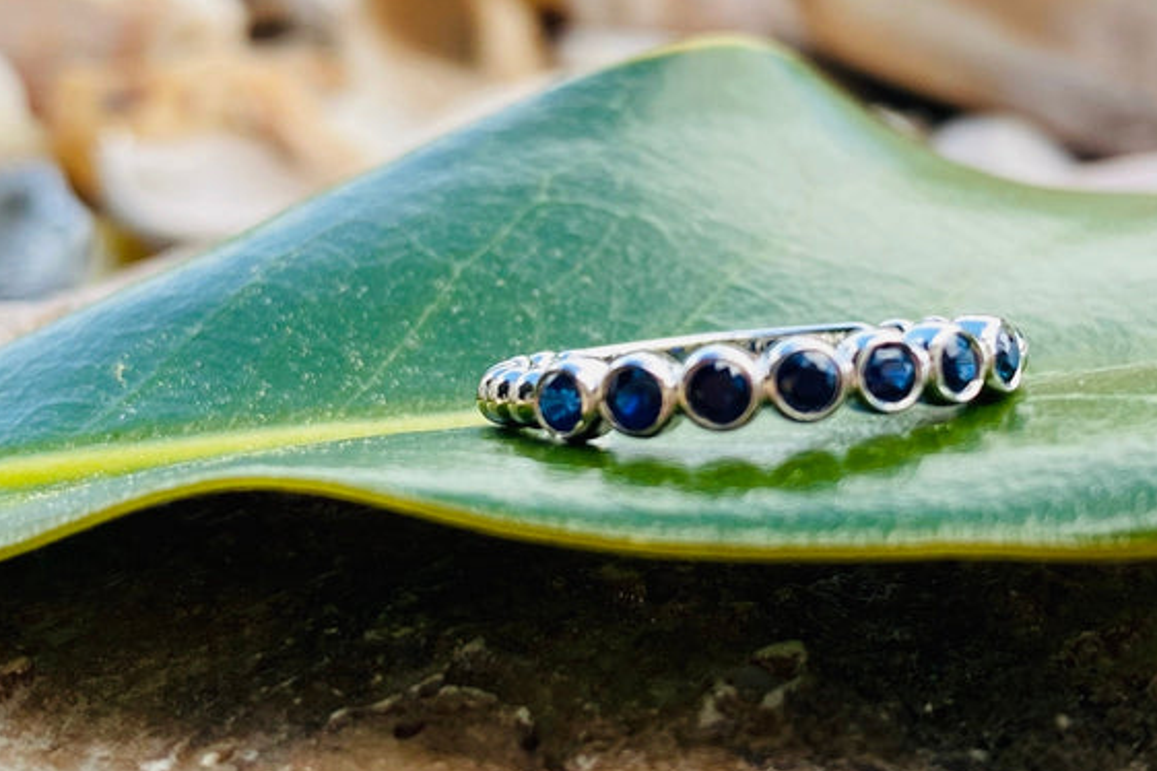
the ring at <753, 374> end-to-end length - 1.9 cm
